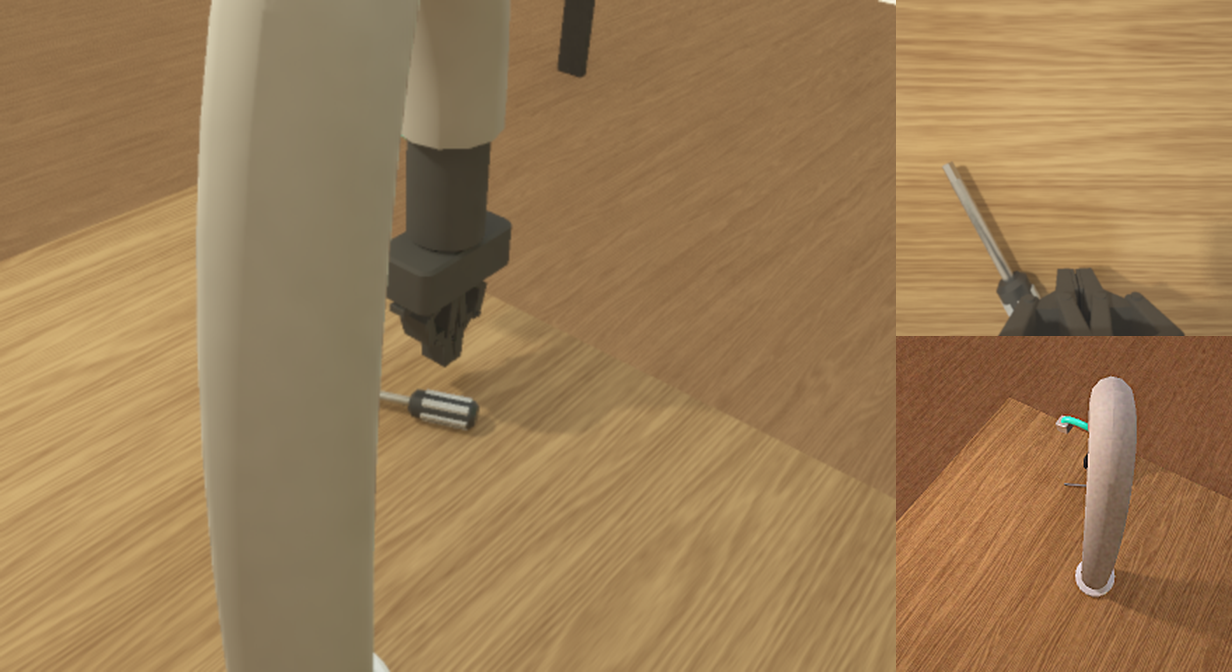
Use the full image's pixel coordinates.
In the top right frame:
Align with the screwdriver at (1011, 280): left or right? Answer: Left for the screwdriver at (1011, 280).
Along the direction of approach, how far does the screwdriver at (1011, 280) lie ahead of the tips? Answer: Roughly 0.6 inches.
